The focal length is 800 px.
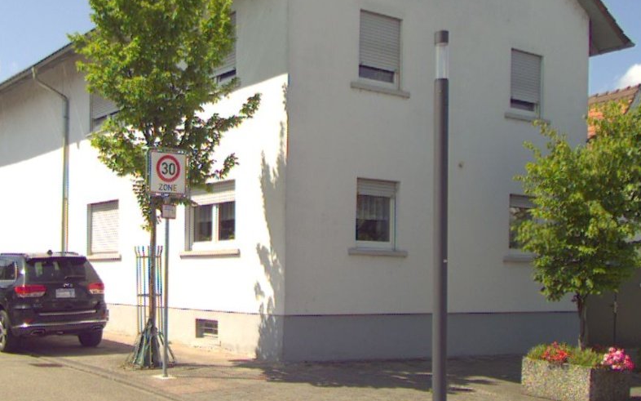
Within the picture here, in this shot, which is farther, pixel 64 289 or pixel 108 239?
pixel 108 239

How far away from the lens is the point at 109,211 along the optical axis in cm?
1805

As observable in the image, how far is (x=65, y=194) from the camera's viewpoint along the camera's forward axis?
19.6m

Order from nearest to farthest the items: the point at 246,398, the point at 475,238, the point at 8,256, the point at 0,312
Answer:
the point at 246,398 < the point at 0,312 < the point at 475,238 < the point at 8,256

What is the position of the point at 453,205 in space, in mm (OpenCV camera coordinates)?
(2451, 109, 16161)

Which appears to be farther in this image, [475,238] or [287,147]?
[475,238]

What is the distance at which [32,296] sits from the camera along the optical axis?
43.7 ft

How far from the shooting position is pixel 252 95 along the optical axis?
12436 mm

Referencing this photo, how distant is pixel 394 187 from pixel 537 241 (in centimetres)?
350

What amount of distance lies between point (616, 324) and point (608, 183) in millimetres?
8900

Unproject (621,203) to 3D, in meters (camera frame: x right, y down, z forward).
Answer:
(4.06, 0.09, 12.22)

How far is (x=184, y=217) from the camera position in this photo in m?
15.6

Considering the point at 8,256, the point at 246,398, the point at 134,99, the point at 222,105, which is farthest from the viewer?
the point at 8,256

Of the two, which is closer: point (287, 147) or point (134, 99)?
point (134, 99)

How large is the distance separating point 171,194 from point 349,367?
4044 millimetres

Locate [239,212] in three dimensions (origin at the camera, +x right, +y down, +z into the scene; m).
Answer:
(-1.44, 0.20, 14.16)

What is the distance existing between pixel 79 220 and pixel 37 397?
10.6 m

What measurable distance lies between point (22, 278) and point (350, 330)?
580 cm

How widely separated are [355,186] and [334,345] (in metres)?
2.73

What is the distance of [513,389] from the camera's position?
12.1 m

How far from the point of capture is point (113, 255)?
57.3 feet

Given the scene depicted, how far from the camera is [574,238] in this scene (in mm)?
12041

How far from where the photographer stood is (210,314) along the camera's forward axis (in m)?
14.6
